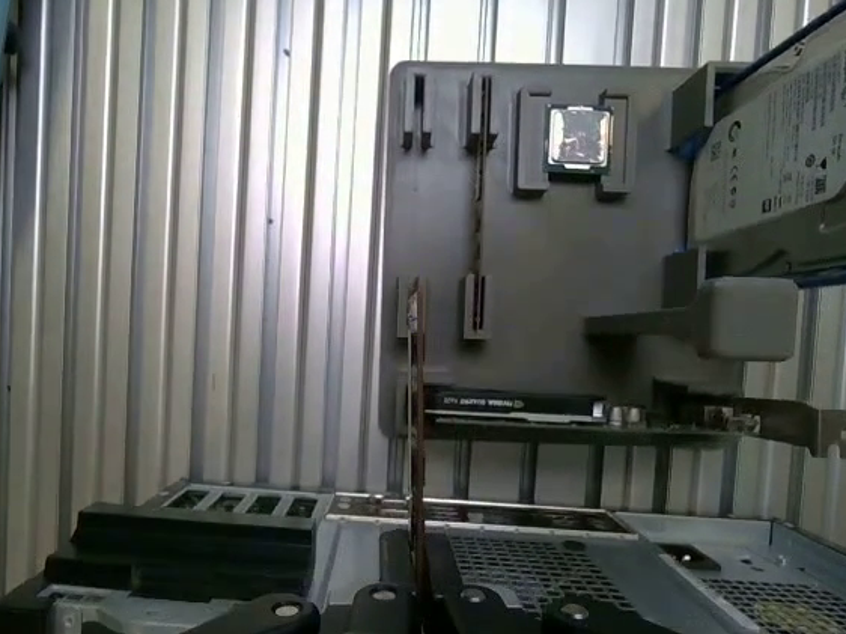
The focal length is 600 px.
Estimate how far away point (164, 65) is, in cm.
34.5
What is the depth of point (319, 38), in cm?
34.3
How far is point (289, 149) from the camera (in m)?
0.34
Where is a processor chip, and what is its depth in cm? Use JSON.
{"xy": [580, 128], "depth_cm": 32.3}
